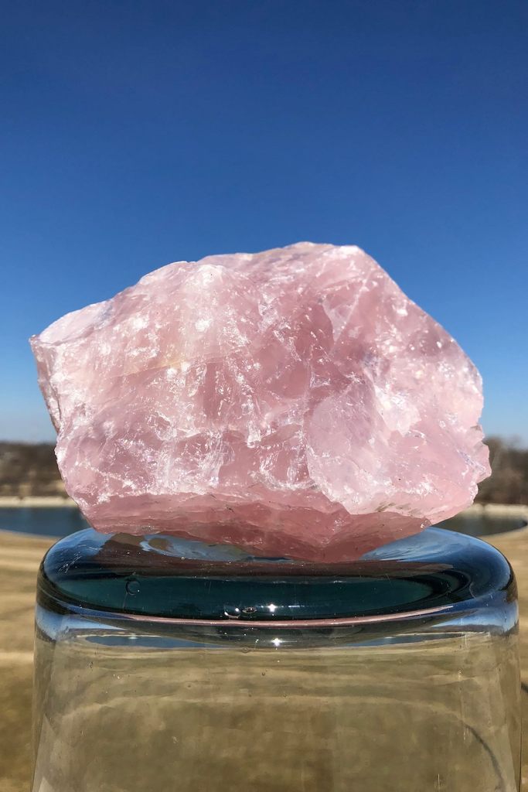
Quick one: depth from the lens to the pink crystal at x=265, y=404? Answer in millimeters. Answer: 149mm
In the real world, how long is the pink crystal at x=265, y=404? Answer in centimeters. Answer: 9.6cm
